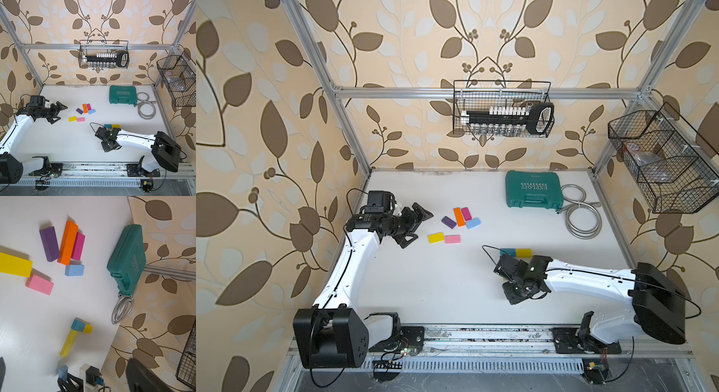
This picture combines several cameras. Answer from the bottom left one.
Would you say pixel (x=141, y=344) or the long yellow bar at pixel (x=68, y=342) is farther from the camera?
pixel (x=141, y=344)

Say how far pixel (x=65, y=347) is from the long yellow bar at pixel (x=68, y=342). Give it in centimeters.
~1.9 cm

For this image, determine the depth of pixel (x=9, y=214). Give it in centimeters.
~17.3 cm

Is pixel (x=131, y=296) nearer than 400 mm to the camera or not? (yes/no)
no

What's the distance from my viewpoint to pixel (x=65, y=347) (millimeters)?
~395 mm

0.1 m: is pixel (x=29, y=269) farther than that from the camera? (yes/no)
yes

